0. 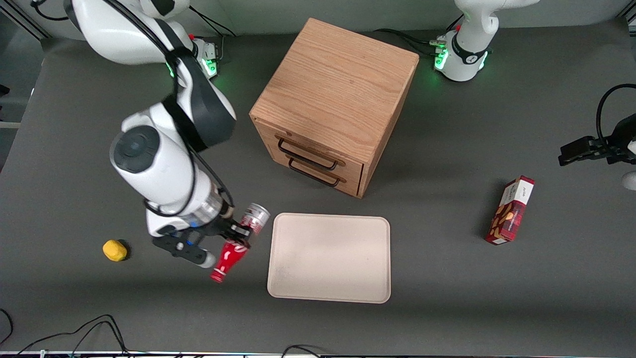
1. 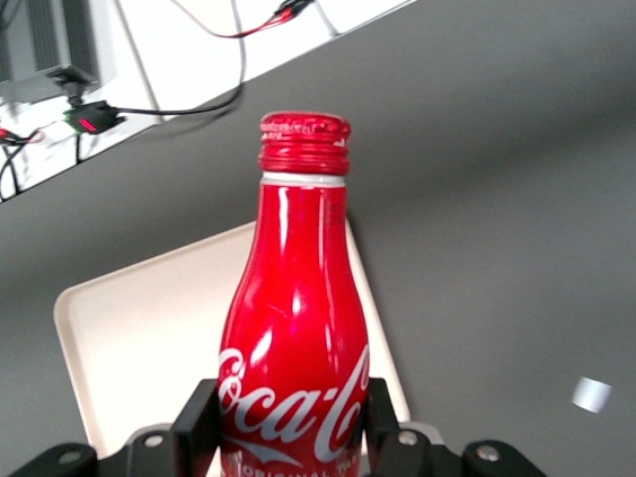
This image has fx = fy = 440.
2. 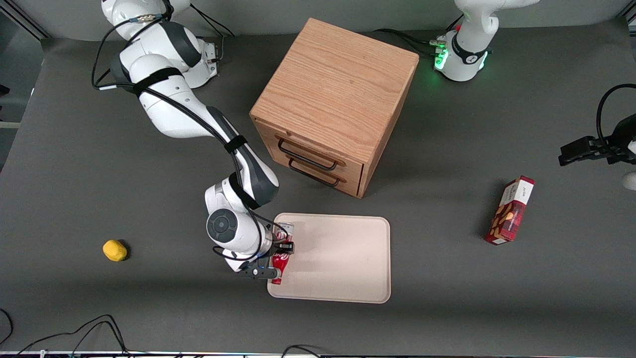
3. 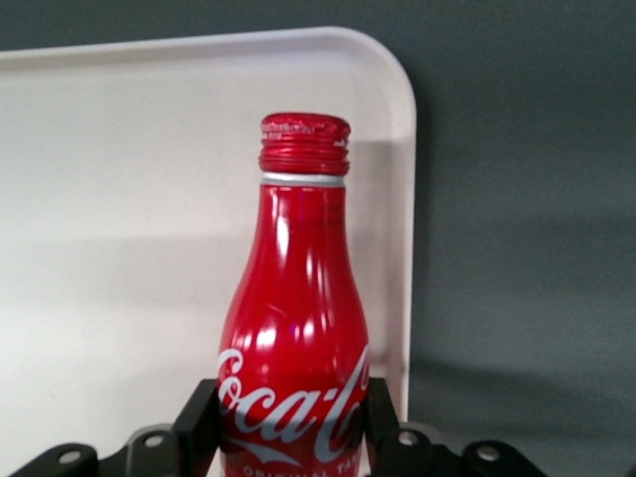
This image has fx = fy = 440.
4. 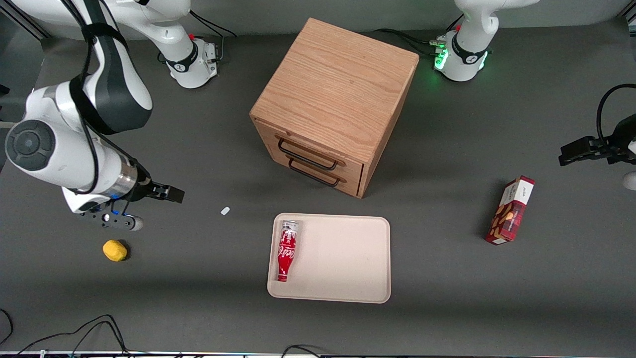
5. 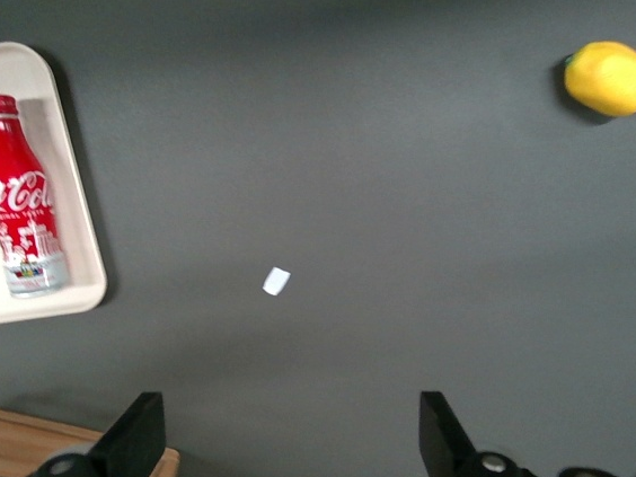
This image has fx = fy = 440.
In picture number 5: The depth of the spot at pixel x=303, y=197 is 44 cm.
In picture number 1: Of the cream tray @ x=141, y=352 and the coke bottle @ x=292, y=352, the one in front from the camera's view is the coke bottle.
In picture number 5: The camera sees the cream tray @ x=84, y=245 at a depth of 45 cm.
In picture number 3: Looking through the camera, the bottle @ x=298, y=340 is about 12 cm away.
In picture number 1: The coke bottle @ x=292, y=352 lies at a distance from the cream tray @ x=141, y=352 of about 44 cm.
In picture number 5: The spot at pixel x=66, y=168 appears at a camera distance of 43 cm.
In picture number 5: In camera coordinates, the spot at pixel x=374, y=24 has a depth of 41 cm.
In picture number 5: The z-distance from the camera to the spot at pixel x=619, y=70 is 39 cm.
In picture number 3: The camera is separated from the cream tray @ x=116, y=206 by 20 cm.
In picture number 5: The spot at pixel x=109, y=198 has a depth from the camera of 44 cm.
